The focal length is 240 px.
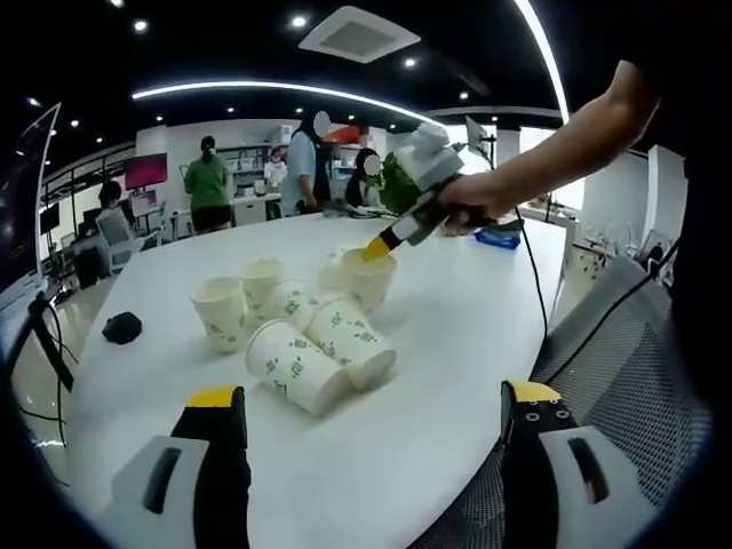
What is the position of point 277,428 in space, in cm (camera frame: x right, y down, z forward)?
(-8.8, 14.3, 18.0)

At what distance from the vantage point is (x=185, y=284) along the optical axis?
44.1 cm

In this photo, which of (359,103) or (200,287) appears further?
(359,103)

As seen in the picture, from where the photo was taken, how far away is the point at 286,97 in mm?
3758

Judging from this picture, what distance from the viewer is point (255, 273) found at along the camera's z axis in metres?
0.310

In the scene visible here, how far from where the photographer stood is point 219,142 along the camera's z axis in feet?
12.226

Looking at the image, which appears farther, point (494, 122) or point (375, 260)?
point (494, 122)

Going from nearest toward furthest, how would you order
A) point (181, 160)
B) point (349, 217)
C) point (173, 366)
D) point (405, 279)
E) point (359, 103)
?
point (173, 366), point (405, 279), point (349, 217), point (181, 160), point (359, 103)

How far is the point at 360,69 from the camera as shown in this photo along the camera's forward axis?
2.942 m

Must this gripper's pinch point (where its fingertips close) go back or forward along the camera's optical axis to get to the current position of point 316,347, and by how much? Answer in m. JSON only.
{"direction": "forward", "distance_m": 0.094}

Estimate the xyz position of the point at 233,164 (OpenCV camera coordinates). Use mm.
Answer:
(-2890, -2317, 4106)

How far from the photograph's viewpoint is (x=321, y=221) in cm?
109.8

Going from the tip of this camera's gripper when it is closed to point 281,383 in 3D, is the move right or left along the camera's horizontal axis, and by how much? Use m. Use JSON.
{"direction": "left", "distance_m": 0.076}

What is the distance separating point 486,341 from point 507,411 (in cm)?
25.5

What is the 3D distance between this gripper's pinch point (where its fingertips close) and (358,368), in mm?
99

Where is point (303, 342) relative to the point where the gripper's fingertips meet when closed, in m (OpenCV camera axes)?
(-0.061, 0.013, 0.090)

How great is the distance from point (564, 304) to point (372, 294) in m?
2.527

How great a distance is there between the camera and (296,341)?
0.692 ft

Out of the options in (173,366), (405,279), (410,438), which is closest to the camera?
(410,438)

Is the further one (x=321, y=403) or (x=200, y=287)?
(x=200, y=287)

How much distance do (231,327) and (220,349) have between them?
41 millimetres

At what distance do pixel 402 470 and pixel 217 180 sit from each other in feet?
8.432

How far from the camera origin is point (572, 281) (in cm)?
236.8

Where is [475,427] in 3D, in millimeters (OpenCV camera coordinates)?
(99, 146, 182)

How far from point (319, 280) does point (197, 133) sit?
208.13 inches

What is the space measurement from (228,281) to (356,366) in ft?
0.654

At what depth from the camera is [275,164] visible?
3.814m
